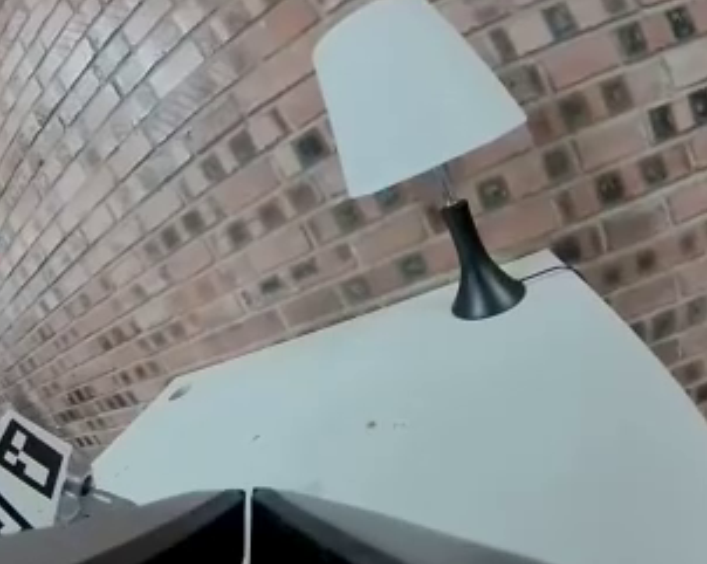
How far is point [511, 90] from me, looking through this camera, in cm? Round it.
Point [511, 90] is at a depth of 47 cm.
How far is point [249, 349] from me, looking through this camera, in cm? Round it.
The camera is separated from point [249, 349] by 70 cm.
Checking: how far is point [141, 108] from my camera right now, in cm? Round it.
In camera coordinates, point [141, 108] has a depth of 54 cm.
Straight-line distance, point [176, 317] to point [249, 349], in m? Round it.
A straight line from point [176, 317] to point [249, 349] would be 0.18 m long.
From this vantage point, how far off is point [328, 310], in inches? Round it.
Measured from the camera, point [328, 310] is 25 in away.
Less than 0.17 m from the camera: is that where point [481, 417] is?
nope
